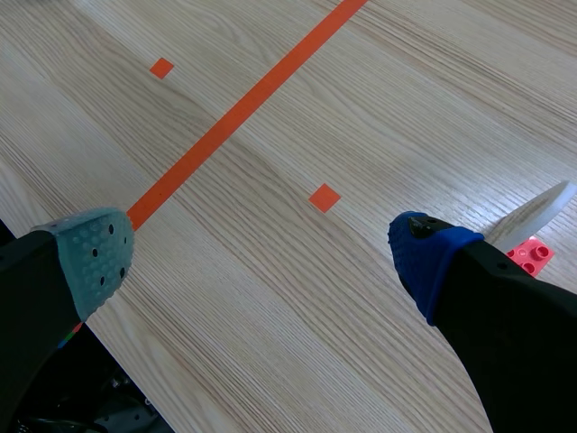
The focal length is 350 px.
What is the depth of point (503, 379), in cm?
7.4
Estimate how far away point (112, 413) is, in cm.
46.4
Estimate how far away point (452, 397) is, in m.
0.245
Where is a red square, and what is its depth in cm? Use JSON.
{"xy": [325, 198], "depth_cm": 29.8}
